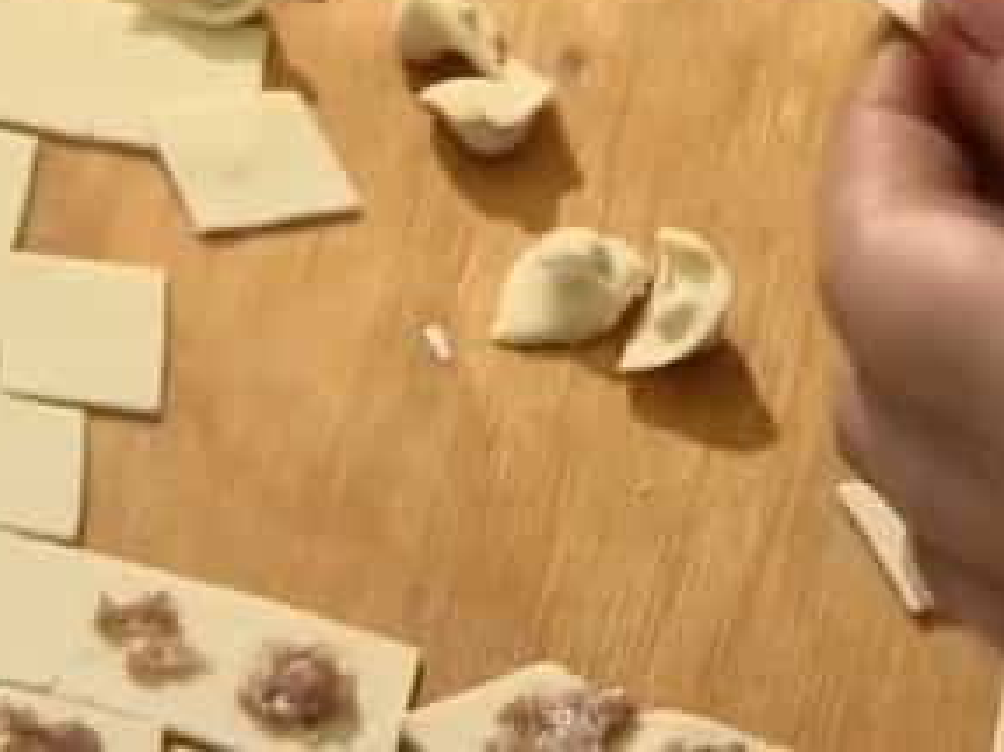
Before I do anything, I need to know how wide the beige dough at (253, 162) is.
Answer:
3.3 centimetres
